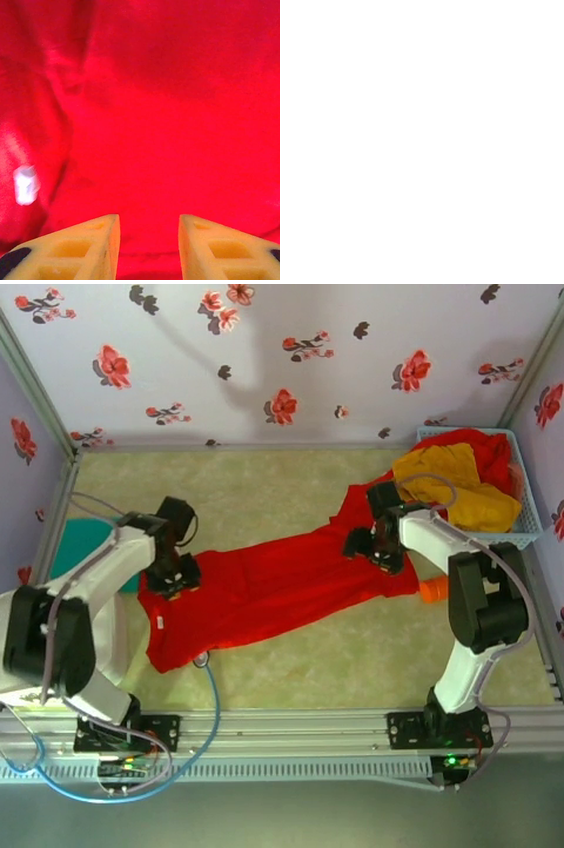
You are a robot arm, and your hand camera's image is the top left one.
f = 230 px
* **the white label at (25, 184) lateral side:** left
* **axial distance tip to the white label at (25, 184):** 47 millimeters
